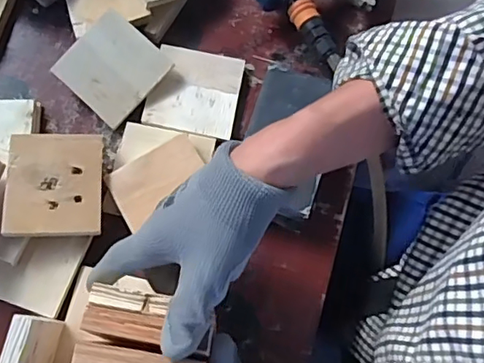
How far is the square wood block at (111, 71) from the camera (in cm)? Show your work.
Opposite edges: (143, 35), (82, 102)
Physical span ≈ 9.2 cm
Apparent span = √((143 − 82)² + (102 − 35)²) = 91 px
Focal length ≈ 530 px
Distance from the camera = focal length × physical span ÷ apparent span = 530 × 9.2 ÷ 91 = 53.6 cm
